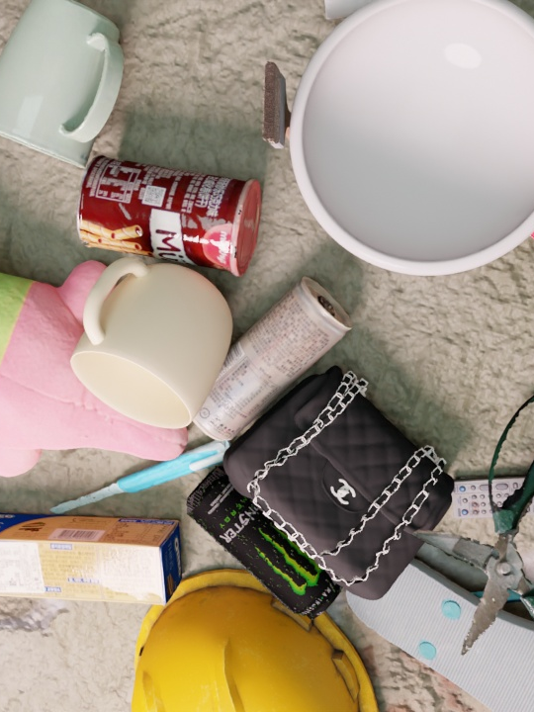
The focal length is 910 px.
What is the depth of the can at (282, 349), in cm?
68.9
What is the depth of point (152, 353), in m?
0.604
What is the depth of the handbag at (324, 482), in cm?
66.3
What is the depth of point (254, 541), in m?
0.696
